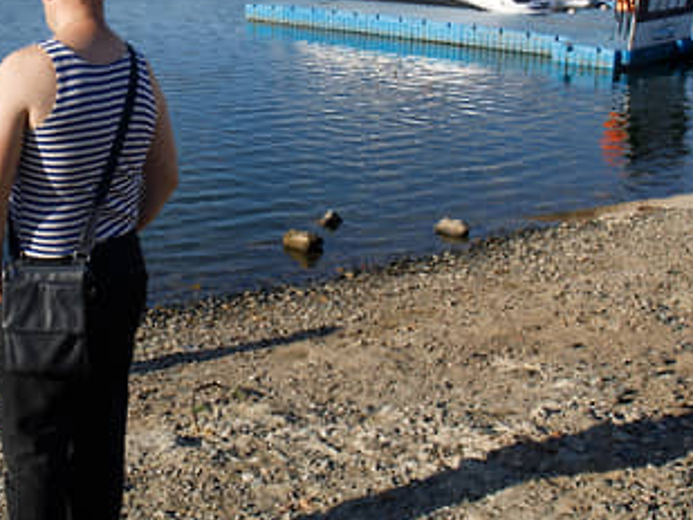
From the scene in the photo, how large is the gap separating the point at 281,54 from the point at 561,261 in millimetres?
18365

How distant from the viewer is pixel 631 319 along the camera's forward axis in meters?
11.3

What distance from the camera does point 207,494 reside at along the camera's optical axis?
6885 millimetres

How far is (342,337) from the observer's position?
1108cm

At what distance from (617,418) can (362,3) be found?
30.5 metres

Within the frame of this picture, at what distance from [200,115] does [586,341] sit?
47.6 feet

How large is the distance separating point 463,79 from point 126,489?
74.5 feet

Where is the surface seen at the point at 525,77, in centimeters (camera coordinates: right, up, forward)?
(436, 460, 2911)

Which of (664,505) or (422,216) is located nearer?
(664,505)

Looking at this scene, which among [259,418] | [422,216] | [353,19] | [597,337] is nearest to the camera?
[259,418]

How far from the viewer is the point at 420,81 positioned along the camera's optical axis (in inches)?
1105

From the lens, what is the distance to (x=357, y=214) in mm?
17553

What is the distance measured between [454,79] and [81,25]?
24.5 m

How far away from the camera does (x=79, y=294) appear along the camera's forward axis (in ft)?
14.9

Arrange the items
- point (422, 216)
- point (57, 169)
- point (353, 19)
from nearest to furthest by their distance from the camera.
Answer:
point (57, 169), point (422, 216), point (353, 19)

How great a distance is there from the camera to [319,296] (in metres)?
13.5

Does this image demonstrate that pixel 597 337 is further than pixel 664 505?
Yes

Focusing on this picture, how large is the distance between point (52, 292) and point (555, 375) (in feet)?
18.9

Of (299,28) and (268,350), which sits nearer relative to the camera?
(268,350)

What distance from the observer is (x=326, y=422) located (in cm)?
828

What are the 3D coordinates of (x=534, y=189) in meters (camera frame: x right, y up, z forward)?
(3.08, 1.22, 19.78)

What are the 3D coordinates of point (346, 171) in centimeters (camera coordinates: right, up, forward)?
(-3, 156, 1990)

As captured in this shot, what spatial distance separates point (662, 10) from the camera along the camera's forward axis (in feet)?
99.2
